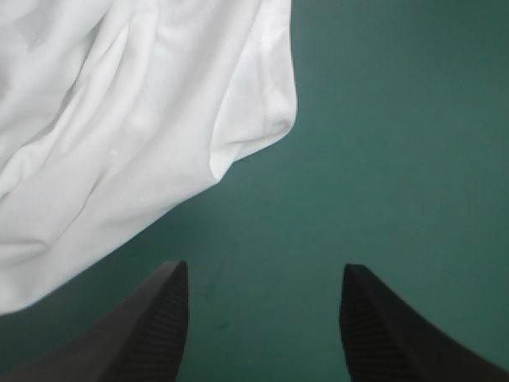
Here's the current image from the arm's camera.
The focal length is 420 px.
teleop check: sideways distance from claw to the cloth located at [127, 101]? Use cm.
8.1 left
Advance the TCP 9 cm along its approach direction: would it remain short of the cloth located at [127, 101]? (Y/N)
Y.
